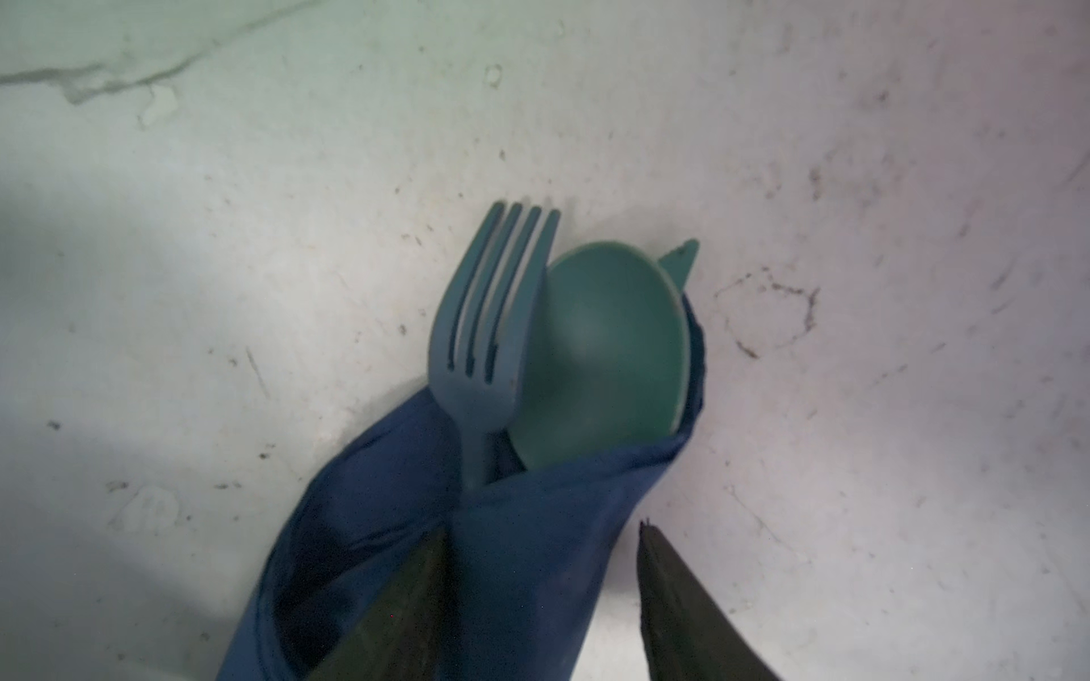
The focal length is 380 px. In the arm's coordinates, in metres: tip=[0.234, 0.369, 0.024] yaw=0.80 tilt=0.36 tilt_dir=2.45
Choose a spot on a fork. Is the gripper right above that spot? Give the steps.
Fork: pixel (474, 365)
Spot straight below the gripper: (534, 548)
Error right in the picture ≈ -0.013 m
Error up in the picture ≈ 0.045 m
Picture right, in the arm's axes = (cos(yaw), sin(yaw)) = (cos(0.80), sin(0.80)) = (0.697, 0.717)
Picture up, in the arm's axes = (-sin(yaw), cos(yaw)) = (-0.717, 0.697)
Move = error right · picture right + error up · picture up = -0.013 · (0.697, 0.717) + 0.045 · (-0.717, 0.697) = (-0.041, 0.022) m
Goal = tip + move = (0.234, 0.369) + (-0.041, 0.022) = (0.193, 0.391) m
Length of the move = √((-0.041)² + 0.022²) = 0.047 m
Lined up (within 0.02 m)? 0.047 ≥ 0.02, so no
